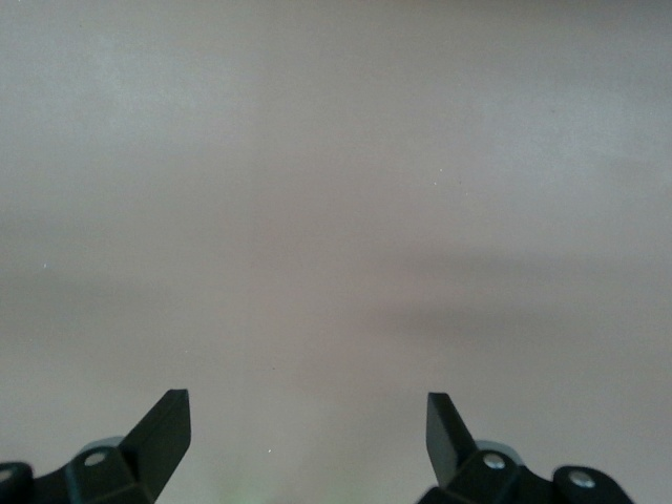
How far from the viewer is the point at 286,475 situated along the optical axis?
0.640 meters

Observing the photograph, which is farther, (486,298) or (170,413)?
(486,298)

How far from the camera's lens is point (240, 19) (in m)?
0.489

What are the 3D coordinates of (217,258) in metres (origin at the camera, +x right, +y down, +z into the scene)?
(-0.165, 0.007, 0.556)

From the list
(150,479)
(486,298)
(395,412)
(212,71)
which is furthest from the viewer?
(395,412)

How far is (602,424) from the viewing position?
0.636 m

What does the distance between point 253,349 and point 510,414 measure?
1.339 ft

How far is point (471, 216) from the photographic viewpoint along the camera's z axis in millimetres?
555

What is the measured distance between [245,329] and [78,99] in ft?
1.199

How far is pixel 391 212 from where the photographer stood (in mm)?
550

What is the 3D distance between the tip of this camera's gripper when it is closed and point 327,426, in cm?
50.3

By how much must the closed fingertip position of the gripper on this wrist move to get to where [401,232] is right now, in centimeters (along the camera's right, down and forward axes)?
(9.7, -8.9, 39.3)

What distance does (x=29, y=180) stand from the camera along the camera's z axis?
523 millimetres

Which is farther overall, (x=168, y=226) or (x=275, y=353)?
(x=275, y=353)

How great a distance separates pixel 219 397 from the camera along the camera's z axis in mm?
604

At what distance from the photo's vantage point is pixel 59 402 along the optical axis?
596 millimetres

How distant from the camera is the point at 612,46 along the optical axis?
50.9 cm

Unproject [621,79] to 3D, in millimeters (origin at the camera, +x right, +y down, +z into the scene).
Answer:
(364, -225, 519)

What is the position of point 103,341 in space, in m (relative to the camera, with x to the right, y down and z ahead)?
(-0.337, 0.126, 0.577)

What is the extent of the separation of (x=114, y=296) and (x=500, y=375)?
22.52 inches

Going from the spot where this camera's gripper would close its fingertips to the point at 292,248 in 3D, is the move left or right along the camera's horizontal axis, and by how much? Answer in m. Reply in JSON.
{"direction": "left", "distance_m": 0.052}

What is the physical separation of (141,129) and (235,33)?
0.555ft

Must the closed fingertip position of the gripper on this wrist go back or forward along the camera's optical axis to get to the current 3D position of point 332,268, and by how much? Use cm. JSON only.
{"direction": "forward", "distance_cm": 40.1}

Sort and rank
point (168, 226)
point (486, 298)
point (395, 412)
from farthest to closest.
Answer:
point (395, 412) > point (486, 298) > point (168, 226)

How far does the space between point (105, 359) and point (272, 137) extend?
0.400 meters

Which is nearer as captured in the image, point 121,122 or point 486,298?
point 121,122

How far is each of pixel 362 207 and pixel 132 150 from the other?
307 millimetres
